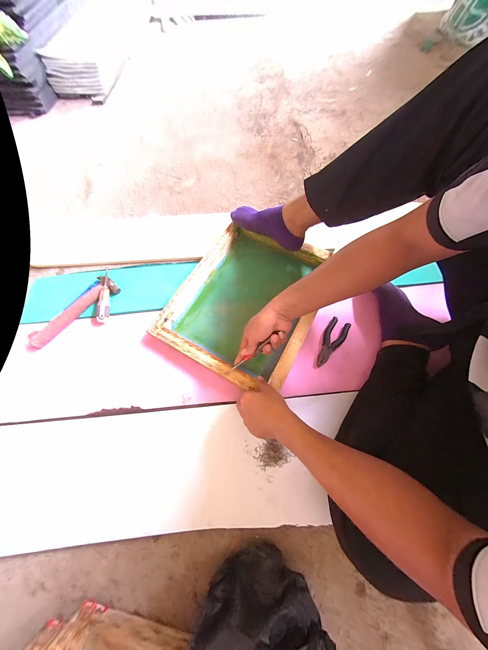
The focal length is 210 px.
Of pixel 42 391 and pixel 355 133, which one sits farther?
pixel 355 133

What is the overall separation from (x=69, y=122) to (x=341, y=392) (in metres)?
1.782

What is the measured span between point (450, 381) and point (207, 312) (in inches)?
22.86

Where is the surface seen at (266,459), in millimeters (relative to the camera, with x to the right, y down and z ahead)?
(50, 296, 463)

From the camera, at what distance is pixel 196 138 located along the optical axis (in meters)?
0.936

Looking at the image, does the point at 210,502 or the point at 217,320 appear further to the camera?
the point at 217,320

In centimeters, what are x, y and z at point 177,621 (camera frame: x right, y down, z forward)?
(-11.6, 52.0, 36.8)

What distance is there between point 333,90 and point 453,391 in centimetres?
138.9

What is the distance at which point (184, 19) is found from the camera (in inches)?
54.65

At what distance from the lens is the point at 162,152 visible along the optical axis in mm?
871

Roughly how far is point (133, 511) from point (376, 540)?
0.448 metres

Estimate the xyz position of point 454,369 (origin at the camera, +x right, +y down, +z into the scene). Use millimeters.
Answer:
(439, 94, 438)

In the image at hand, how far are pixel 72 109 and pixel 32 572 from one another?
177.3cm

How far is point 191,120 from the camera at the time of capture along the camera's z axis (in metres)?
0.934

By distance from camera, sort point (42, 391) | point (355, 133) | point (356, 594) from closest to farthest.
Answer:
point (356, 594) → point (42, 391) → point (355, 133)

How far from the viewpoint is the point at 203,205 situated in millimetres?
792

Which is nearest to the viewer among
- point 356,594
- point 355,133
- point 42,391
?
point 356,594

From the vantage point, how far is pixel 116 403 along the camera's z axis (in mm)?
513

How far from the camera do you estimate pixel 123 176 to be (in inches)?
33.37

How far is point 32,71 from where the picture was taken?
0.927 m

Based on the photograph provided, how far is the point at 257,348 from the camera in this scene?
0.466 m

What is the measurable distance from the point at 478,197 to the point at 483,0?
5.274 feet

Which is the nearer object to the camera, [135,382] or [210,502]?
[210,502]
